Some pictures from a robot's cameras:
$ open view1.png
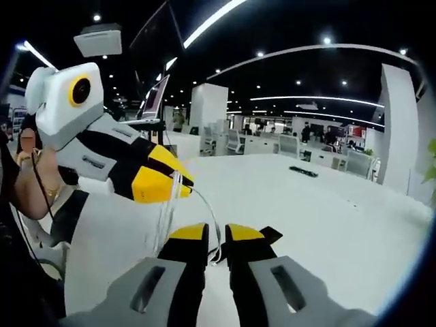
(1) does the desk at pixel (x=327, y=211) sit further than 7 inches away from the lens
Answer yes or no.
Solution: Yes
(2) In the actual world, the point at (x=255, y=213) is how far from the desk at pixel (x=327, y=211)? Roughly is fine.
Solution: 8 inches
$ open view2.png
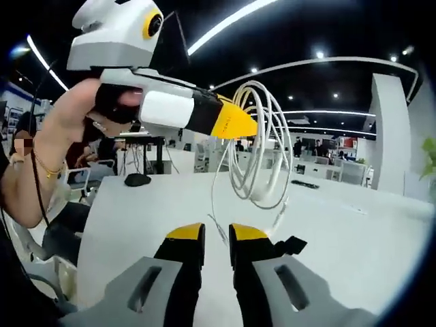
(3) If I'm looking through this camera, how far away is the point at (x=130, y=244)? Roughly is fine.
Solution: 6 inches
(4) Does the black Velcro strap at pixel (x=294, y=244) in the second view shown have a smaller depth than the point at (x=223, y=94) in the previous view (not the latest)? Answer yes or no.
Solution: Yes
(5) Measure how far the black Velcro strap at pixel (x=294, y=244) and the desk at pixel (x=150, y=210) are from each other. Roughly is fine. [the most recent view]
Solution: 11 inches
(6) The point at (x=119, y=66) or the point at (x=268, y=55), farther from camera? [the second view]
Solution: The point at (x=268, y=55)
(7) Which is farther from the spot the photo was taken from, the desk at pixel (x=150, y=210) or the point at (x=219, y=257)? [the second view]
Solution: The desk at pixel (x=150, y=210)
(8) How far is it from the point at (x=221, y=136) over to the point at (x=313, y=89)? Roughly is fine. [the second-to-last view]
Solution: 133 inches
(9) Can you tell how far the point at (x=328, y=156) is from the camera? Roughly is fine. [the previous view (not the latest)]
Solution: 70 inches
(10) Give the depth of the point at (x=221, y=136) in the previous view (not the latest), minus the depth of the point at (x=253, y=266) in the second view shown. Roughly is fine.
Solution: 153 inches
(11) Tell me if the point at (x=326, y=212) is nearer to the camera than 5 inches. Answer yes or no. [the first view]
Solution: No
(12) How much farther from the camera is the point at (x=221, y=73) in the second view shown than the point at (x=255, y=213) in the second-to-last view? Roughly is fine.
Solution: 113 inches
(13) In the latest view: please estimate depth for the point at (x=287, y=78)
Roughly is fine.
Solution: 110 inches
